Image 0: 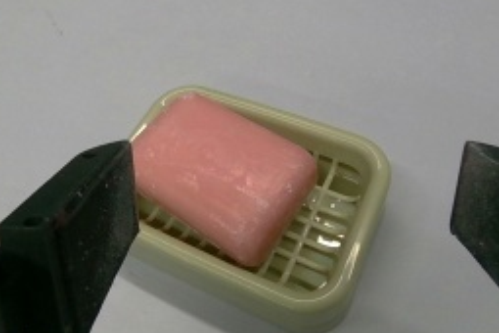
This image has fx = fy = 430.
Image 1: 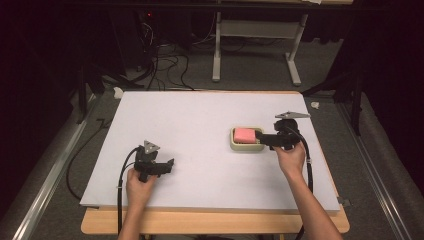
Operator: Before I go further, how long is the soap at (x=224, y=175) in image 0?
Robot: Around 7.9cm.
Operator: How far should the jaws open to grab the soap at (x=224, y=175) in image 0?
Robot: Around 5.2cm.
